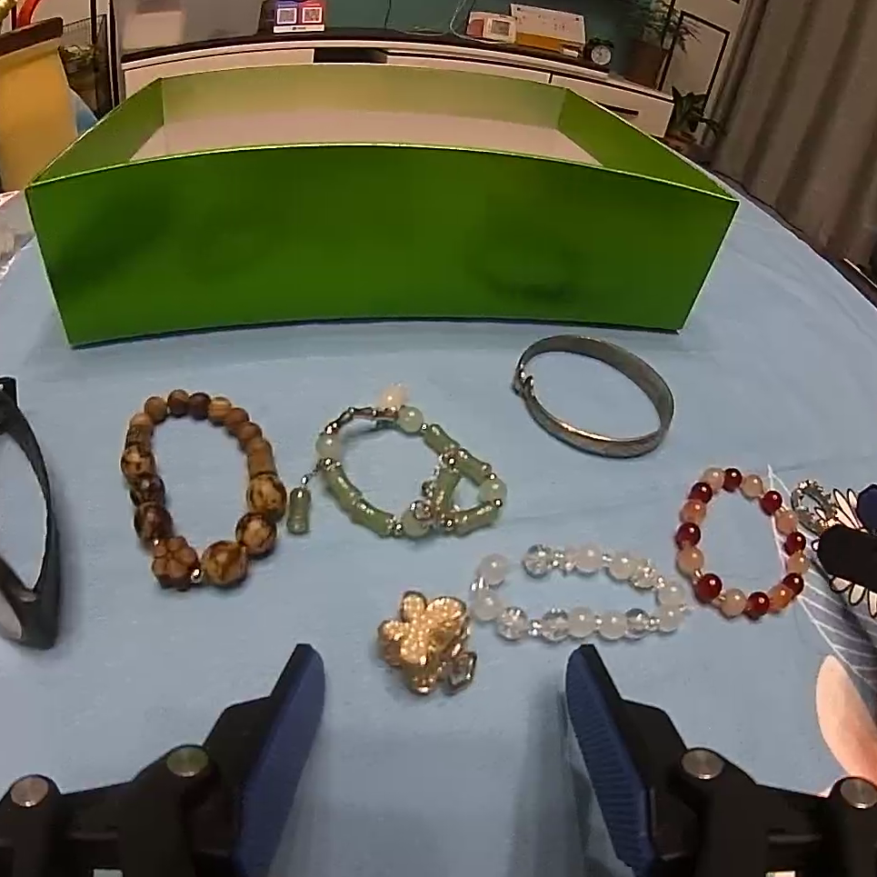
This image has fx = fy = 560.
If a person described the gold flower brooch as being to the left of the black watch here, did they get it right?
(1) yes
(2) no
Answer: 2
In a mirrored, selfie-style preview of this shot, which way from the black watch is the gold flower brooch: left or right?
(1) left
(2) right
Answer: 1
